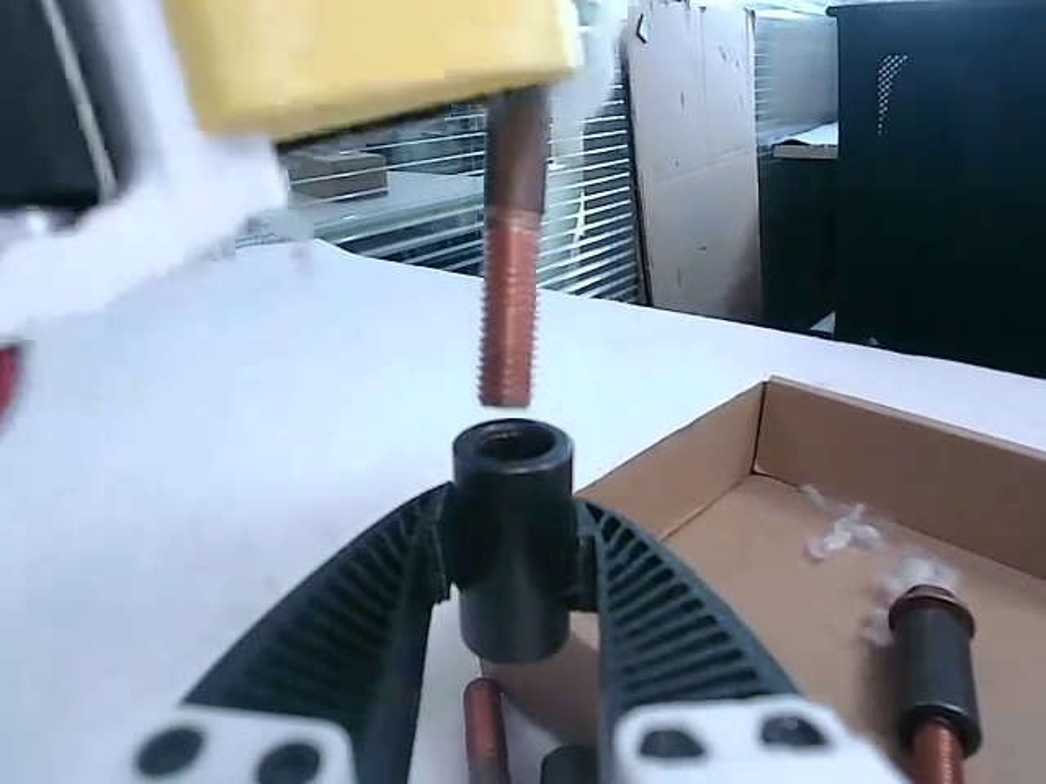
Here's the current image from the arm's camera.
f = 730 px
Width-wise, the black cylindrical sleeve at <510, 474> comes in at 1.9cm.
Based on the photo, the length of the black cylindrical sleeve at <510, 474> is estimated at 3.8cm.
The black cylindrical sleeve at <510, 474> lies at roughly 10.6cm from the camera.
